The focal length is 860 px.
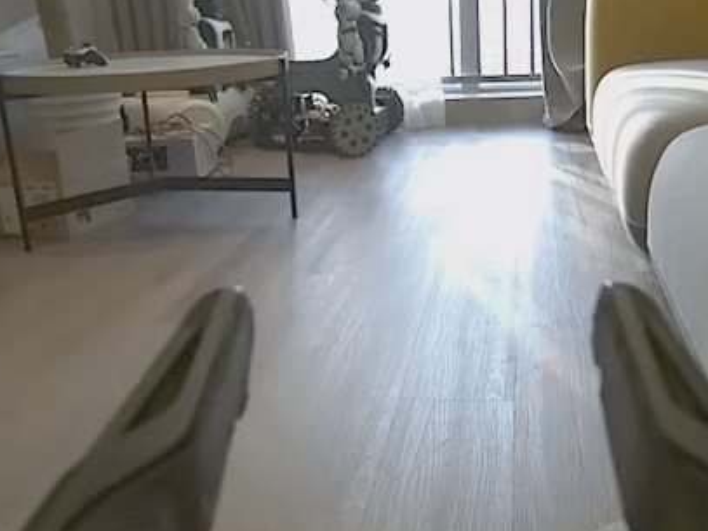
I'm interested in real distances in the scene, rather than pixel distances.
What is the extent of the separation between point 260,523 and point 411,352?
0.503m

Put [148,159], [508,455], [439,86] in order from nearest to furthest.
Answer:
[508,455]
[148,159]
[439,86]

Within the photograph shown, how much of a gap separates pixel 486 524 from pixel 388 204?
152.3 centimetres

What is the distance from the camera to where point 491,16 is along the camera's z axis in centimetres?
368.6

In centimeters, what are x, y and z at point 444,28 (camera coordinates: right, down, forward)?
(40.0, -104.9, 373.9)

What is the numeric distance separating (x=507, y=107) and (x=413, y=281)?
1.935 m

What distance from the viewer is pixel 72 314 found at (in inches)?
72.25

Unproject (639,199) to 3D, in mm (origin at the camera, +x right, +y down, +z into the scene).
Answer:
(585, -135, 1739)

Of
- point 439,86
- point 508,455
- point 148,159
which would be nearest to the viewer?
point 508,455

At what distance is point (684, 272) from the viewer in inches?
49.33

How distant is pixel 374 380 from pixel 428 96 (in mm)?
2470

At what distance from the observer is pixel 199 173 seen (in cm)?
286.6

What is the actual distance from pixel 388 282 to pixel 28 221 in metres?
0.995

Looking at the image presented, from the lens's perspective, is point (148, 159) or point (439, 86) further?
point (439, 86)

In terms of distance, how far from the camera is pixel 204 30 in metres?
3.312

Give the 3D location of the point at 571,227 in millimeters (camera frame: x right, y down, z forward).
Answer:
(546, -96, 2145)

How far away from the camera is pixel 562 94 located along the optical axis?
11.043 ft

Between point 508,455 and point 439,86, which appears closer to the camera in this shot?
point 508,455

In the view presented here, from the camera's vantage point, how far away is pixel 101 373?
1.547 m

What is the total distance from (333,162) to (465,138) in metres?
0.602

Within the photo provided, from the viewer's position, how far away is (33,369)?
5.208 feet

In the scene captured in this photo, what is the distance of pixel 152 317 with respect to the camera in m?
1.778
